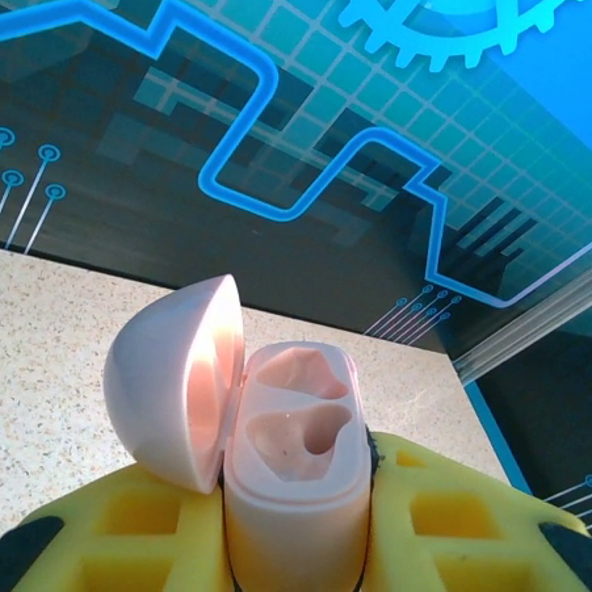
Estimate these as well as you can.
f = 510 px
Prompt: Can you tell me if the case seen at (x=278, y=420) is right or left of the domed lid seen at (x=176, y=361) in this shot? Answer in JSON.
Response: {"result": "right"}

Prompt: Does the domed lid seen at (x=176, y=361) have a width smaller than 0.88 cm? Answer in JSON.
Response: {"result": false}

